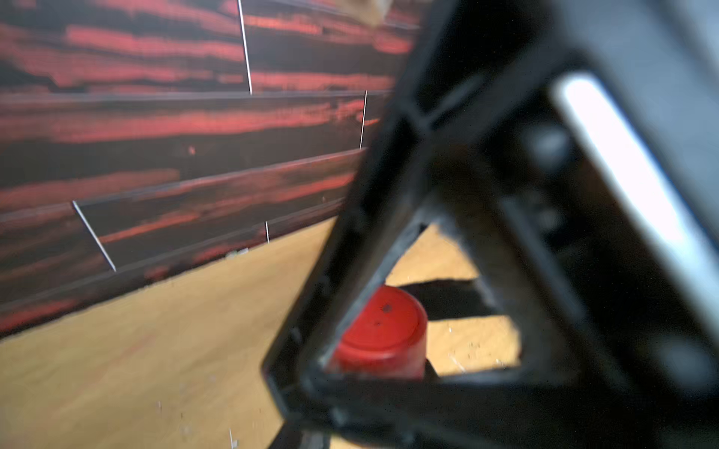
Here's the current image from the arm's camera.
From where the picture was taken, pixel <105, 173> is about 30.3 centimetres away.
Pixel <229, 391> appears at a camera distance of 29.0 centimetres.
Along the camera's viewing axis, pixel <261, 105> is 38.4 centimetres out.
